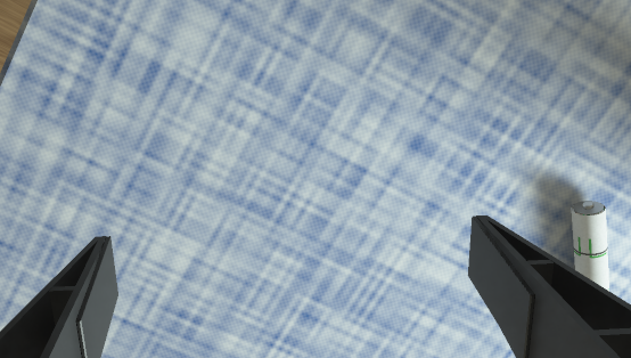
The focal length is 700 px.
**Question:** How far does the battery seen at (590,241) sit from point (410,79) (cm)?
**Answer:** About 8.3 centimeters apart.

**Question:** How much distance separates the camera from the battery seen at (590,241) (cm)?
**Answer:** About 24.5 centimeters from the camera.

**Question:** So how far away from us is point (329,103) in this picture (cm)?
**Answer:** Close to 22.6 centimeters.

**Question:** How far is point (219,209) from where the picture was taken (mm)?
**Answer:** About 234 millimeters from the camera.

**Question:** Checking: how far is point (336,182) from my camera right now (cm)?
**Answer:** It's about 23.6 centimeters away.

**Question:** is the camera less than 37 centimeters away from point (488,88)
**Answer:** Yes.

